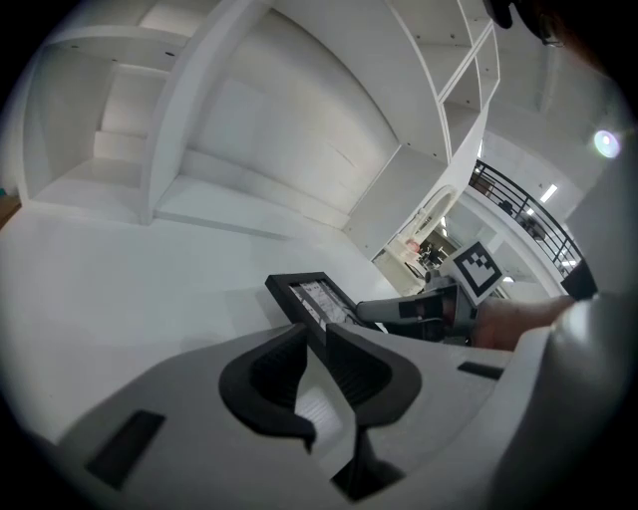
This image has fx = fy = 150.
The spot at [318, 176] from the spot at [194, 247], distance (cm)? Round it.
Roughly 47 cm
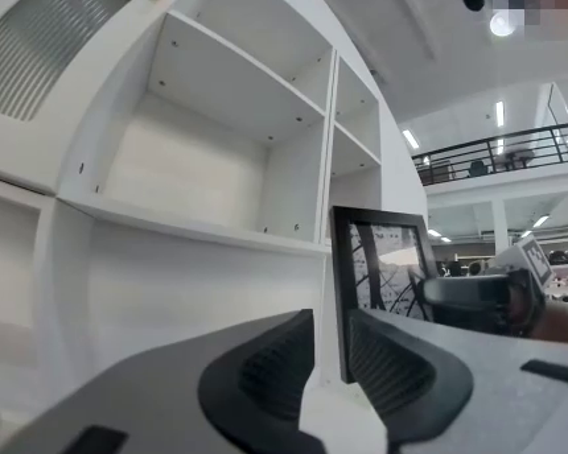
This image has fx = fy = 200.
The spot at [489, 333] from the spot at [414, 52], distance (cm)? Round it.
Roughly 510 cm
